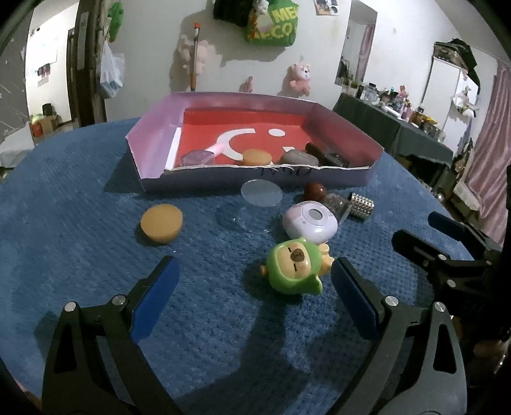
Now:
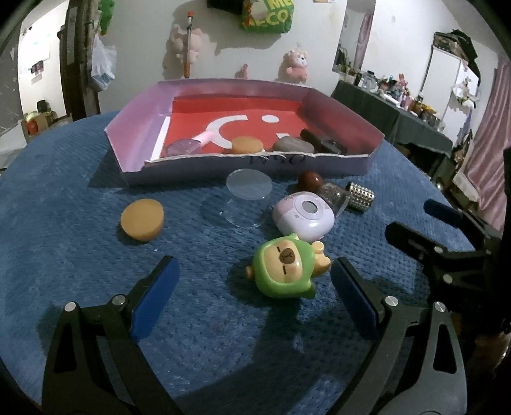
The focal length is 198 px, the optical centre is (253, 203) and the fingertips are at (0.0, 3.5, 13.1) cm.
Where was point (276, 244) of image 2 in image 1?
[287, 246]
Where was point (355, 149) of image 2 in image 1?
[356, 162]
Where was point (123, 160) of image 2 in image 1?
[140, 167]
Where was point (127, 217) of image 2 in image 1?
[147, 221]
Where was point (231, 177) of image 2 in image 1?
[245, 186]
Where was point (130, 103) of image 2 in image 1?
[146, 113]
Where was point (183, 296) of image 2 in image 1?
[200, 293]
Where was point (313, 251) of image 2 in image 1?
[320, 252]
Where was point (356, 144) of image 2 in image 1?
[357, 157]
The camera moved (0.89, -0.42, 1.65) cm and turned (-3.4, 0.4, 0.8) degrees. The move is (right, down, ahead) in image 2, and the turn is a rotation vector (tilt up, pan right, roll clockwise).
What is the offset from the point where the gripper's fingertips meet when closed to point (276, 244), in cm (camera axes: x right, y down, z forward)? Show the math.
Same point in image 1: (287, 246)
Lens distortion: small
Without the rotation = (287, 246) rotated by (3.4, -0.4, -0.8) degrees = (286, 233)
Parallax in y = 233 − 244 = -11 px
Pixels from centre = 233 − 203 = 30 px
Depth = (focal length × move down − pixels from centre × move ahead) ÷ parallax = (198 × (-0.42) − 30 × 1.65) ÷ (-11) = (-83.16 − 49.5) ÷ (-11) = -132.66 ÷ (-11) = 12.1 cm
Right of the camera = (x − centre x) × depth ÷ focal length = (276 − 253) × 12.1 ÷ 198 = 1.4 cm
Down from the camera = (y − centre y) × depth ÷ focal length = (244 − 203) × 12.1 ÷ 198 = 2.5 cm
Offset = (right, down, depth) − fingertips = (1.4, 2.5, 12.1) − (0.0, 3.5, 13.1) = (1.4, -1.0, -1.0) cm
If I closed now, would that point be between the fingertips? maybe
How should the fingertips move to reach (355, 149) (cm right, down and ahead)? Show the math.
Same point in image 1: (356, 162)
Lens distortion: too large to triangulate
Depth by eye ≈ 27.0 cm
Right of the camera ≈ 15.8 cm
Down from the camera ≈ -8.4 cm
Offset = (right, down, depth) − fingertips = (15.8, -8.4, 27.0) − (0.0, 3.5, 13.1) = (15.8, -11.9, 13.9) cm
If I closed now, would that point be between the fingertips? no
